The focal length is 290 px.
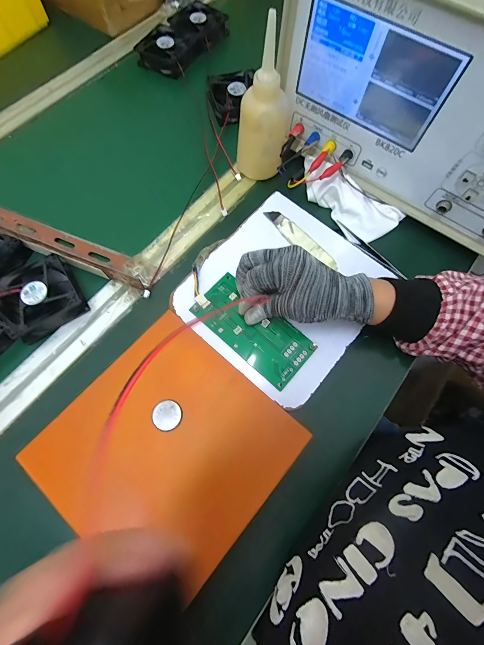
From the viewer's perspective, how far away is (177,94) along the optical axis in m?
0.462

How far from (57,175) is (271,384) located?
47.2cm

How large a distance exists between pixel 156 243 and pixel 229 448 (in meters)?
0.263

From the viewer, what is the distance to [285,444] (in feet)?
0.929

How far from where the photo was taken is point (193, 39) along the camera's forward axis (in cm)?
48.9

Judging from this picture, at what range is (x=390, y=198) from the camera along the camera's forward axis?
37.8cm

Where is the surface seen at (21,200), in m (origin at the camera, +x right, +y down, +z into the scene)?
(-0.335, -0.186, 0.440)

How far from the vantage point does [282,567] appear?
24.4 centimetres

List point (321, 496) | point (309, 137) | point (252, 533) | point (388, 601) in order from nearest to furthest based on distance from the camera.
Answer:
point (388, 601), point (252, 533), point (321, 496), point (309, 137)

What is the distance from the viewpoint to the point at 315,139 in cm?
38.5

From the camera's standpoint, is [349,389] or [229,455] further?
[349,389]

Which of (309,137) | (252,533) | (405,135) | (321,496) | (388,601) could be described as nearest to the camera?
(388,601)

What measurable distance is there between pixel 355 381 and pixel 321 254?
6.23 inches

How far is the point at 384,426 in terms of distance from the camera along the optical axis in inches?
11.80

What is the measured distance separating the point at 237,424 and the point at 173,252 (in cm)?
22.6

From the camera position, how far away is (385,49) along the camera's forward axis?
27.5cm

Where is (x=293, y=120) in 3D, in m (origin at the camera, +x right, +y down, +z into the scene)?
(0.069, -0.269, 0.385)

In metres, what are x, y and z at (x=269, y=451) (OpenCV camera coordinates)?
(0.026, 0.125, 0.281)

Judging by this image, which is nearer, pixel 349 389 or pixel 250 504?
pixel 250 504

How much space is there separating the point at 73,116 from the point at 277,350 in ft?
1.649

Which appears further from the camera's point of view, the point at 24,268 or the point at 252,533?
the point at 24,268

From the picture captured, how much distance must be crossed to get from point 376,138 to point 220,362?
0.317m

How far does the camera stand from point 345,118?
343 mm
